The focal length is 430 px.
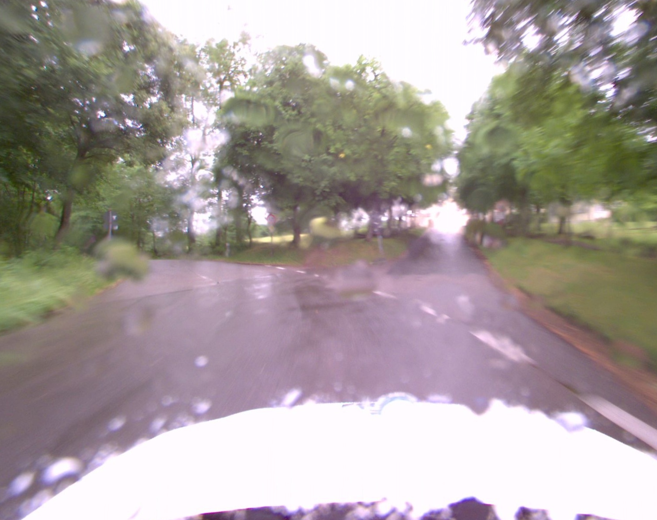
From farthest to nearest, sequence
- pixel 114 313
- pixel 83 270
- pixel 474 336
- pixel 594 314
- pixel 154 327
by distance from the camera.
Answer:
pixel 83 270 > pixel 114 313 > pixel 154 327 > pixel 594 314 > pixel 474 336

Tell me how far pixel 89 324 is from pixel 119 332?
188 centimetres

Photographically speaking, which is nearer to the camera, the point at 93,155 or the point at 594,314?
the point at 594,314

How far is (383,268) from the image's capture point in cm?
2074

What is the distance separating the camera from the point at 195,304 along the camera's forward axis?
11.4 m

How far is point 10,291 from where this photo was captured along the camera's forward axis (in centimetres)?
1054

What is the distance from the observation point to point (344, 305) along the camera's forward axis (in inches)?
406

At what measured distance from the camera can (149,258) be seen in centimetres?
4700

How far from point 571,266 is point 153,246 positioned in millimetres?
49384

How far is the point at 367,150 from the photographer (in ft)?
98.2

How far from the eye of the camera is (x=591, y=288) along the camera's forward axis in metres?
8.43

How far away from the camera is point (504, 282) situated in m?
14.1

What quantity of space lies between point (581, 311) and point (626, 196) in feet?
60.4

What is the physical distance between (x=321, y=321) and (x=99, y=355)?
11.7 feet

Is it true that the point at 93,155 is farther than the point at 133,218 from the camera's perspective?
No

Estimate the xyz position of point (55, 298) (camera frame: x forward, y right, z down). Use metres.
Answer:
(11.74, -6.84, 0.94)

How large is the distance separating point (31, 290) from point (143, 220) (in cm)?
4676

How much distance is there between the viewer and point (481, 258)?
988 inches

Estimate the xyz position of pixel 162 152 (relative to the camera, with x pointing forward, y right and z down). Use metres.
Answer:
(21.27, -7.80, -5.13)

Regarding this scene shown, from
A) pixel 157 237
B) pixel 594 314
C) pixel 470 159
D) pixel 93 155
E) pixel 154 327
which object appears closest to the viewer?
pixel 594 314

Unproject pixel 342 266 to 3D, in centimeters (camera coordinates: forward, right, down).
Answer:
(2334, 88, 33)

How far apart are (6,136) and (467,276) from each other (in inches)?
800

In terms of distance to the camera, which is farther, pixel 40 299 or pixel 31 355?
pixel 40 299
